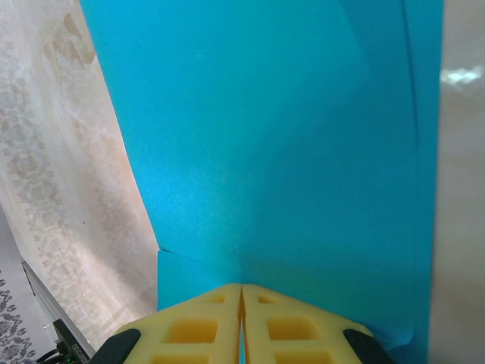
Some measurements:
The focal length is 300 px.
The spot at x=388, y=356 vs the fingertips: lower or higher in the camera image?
In the camera image, the spot at x=388, y=356 appears lower than the fingertips.
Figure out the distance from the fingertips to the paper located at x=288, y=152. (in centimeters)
About 5.1cm straight-line.
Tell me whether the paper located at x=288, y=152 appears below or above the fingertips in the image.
In the image, the paper located at x=288, y=152 is above the fingertips.
